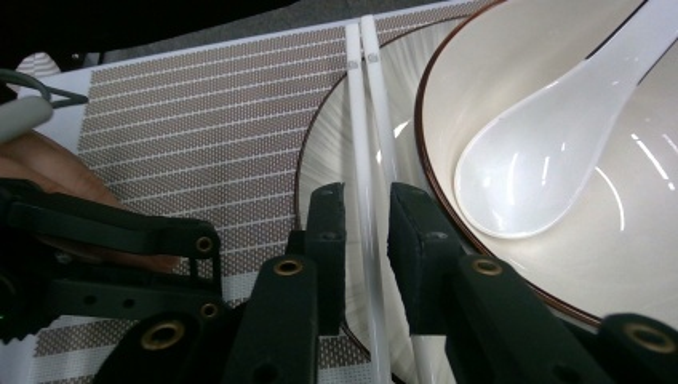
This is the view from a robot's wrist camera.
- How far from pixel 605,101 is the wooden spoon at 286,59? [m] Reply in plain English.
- I can't answer that: there isn't a wooden spoon in the photo.
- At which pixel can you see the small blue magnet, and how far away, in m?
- I can't tell, because I don't see any small blue magnet.
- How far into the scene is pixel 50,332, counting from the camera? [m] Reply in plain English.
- Pixel 50,332 lies at roughly 0.162 m from the camera.
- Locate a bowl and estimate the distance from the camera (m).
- 448,96, 0.122 m
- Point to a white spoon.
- 546,152
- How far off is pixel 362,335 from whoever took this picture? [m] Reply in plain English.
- Looking through the camera, pixel 362,335 is about 0.104 m away.
